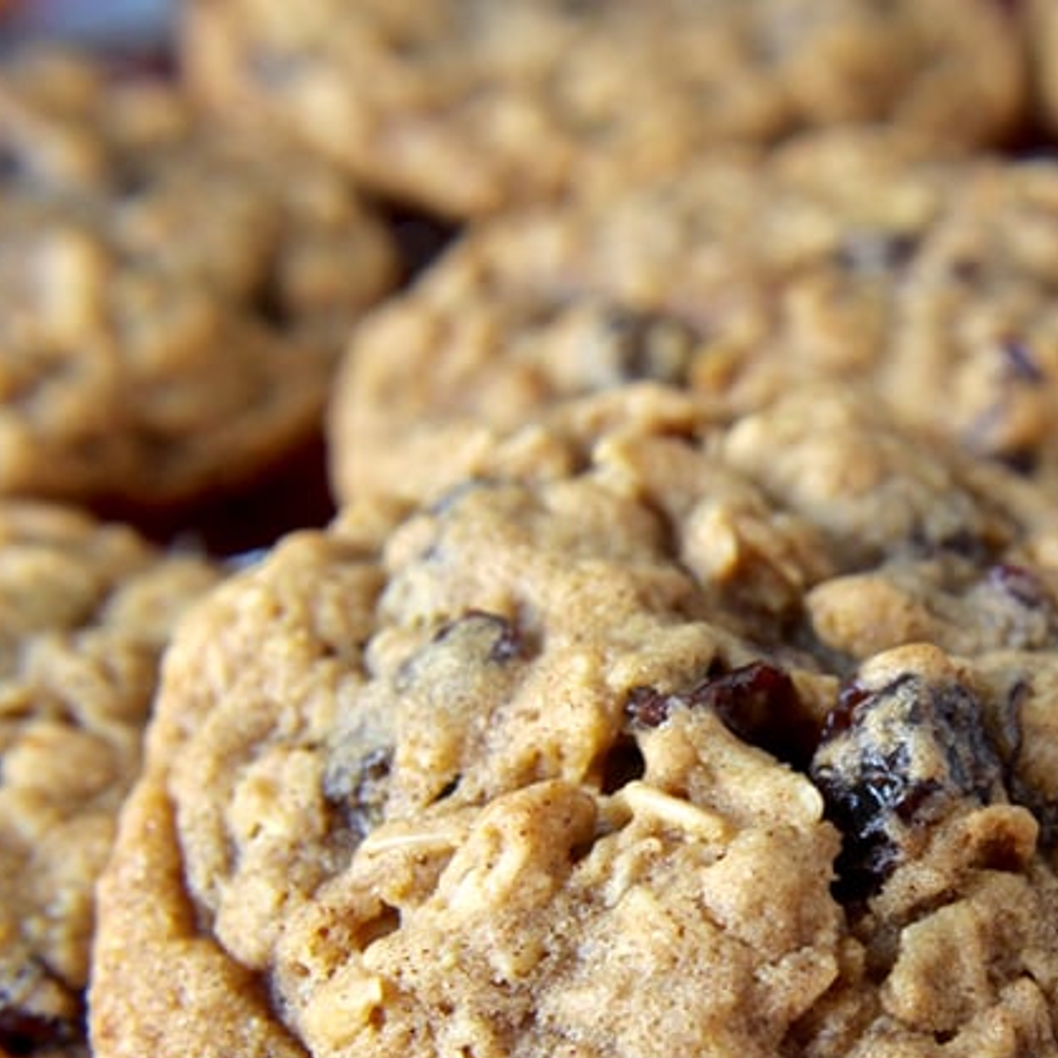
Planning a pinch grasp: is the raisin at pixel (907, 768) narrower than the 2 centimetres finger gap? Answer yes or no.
Yes.
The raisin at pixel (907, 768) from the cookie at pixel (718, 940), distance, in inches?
0.6
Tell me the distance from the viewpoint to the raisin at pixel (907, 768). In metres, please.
0.146
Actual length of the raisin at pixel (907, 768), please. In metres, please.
0.013
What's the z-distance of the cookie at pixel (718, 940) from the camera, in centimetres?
14.2
